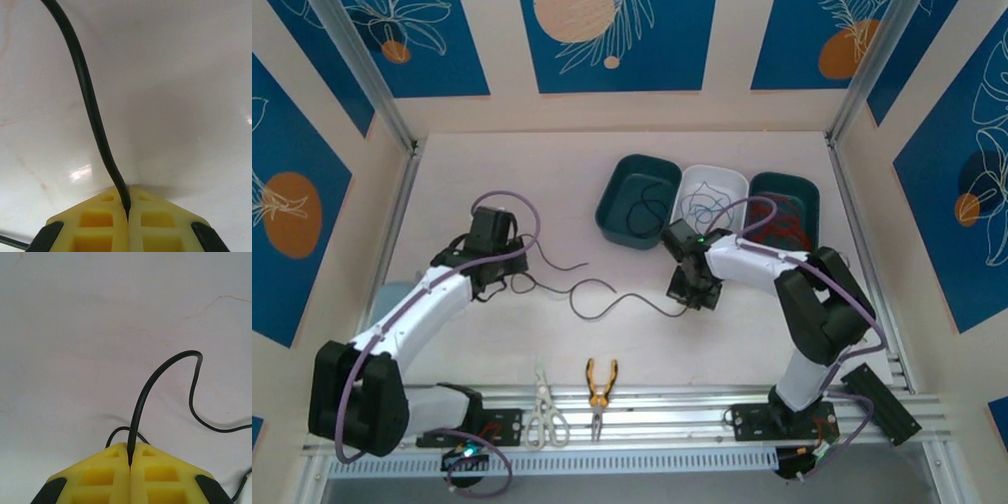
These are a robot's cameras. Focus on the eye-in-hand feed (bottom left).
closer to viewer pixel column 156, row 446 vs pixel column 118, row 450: pixel column 118, row 450
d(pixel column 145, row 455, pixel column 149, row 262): 218 mm
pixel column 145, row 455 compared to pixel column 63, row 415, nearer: pixel column 145, row 455
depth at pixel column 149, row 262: 228 mm
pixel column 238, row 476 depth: 198 mm
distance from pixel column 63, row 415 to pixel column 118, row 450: 123 mm
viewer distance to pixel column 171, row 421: 201 mm
